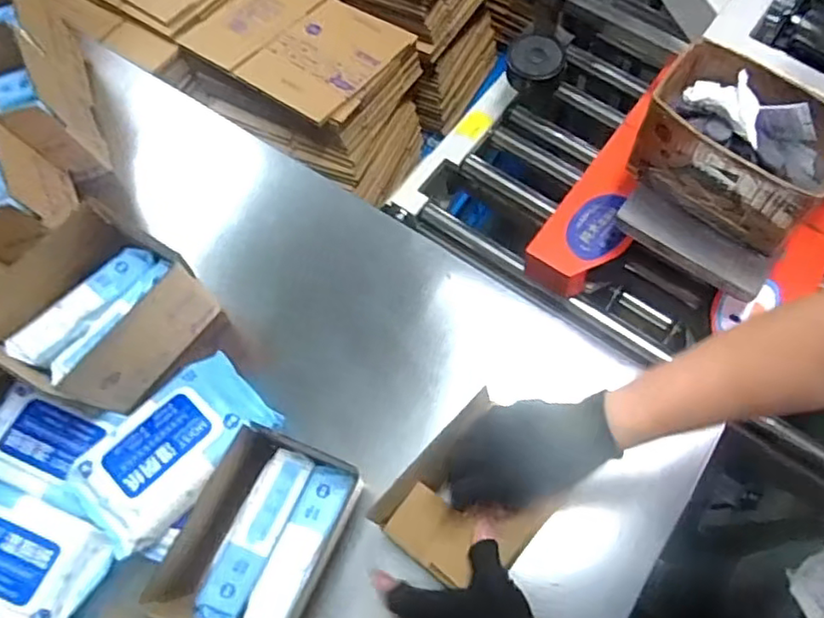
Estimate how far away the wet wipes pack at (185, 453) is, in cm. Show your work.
Edge pixels: (93, 523), (246, 382)
Physical size: about 20.1 cm
Size in pixels = sqrt((246 - 93)^2 + (523 - 382)^2) = 208 px
Focal length: about 630 px
Depth = focal length * physical size / size in pixels = 630 * 20.1 / 208 = 60.9 cm
